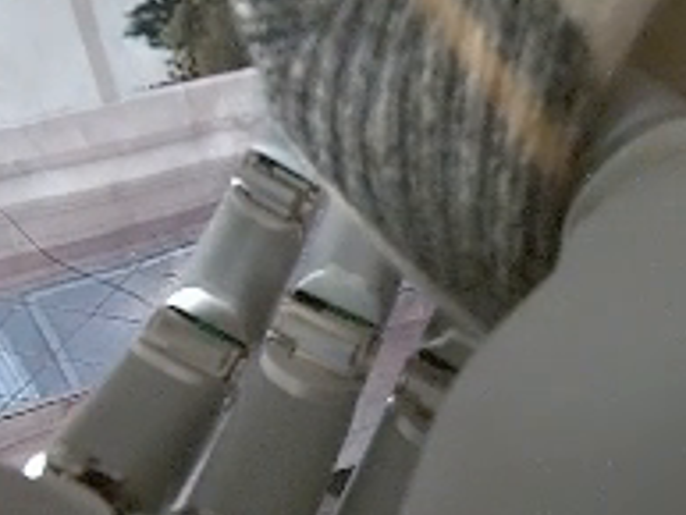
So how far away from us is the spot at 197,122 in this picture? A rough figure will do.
Roughly 20 inches
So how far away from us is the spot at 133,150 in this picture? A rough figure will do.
Roughly 20 inches
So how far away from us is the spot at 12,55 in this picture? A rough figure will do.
Roughly 18 inches
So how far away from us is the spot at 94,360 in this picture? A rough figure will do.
Roughly 24 inches
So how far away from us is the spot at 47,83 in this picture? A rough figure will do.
Roughly 18 inches
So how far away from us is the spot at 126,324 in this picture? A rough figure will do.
Roughly 23 inches
